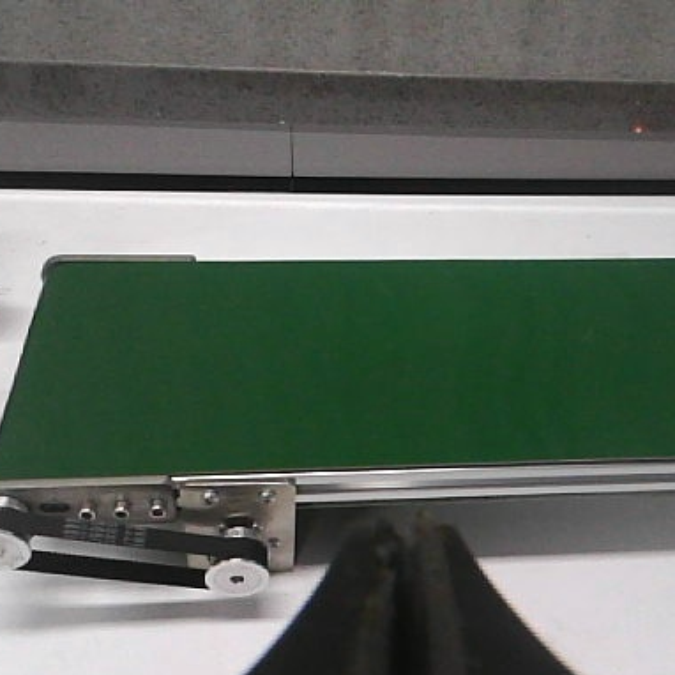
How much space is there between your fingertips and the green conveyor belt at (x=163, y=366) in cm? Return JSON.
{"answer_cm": 32.5}

